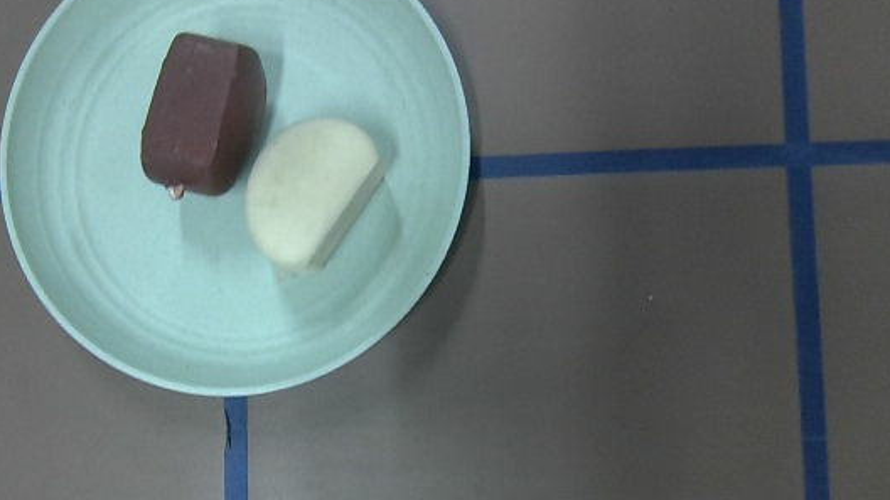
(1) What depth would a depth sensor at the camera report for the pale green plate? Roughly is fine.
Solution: 14 in
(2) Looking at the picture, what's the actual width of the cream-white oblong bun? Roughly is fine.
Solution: 2 in
